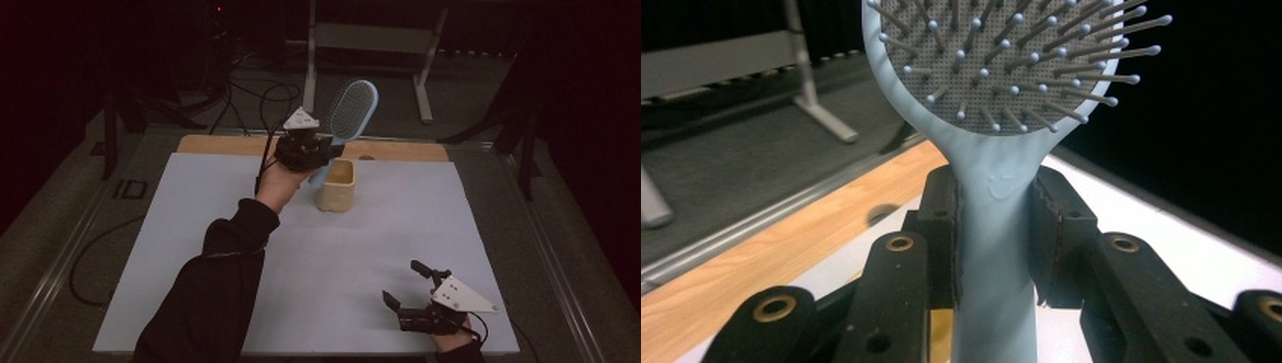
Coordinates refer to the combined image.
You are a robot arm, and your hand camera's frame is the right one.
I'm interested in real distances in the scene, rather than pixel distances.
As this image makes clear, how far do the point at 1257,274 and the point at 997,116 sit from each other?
0.47m

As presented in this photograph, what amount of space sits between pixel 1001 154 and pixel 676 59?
1.65m

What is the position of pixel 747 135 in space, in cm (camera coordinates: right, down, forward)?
(-97.1, -20.9, 148.5)

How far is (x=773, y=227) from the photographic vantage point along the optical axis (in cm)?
38.6

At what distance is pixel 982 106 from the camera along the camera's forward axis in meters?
0.08

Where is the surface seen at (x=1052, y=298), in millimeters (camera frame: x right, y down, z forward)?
(23, 30, 82)

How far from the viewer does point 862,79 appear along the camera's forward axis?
2034 mm

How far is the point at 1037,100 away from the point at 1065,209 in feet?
0.09

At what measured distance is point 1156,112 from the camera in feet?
1.55

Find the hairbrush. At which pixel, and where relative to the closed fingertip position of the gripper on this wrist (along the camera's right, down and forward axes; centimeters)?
(997, 227), offset (0.0, 0.6, -2.1)

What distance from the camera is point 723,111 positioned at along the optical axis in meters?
1.61

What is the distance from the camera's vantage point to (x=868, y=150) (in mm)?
1500

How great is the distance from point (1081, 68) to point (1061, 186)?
1.23 inches

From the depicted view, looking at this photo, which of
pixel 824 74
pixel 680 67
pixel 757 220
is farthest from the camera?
pixel 824 74

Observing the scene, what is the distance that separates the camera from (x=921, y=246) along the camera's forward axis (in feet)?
0.23

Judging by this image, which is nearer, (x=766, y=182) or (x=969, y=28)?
(x=969, y=28)

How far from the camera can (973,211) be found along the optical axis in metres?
0.09

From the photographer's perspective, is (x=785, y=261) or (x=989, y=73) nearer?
(x=989, y=73)
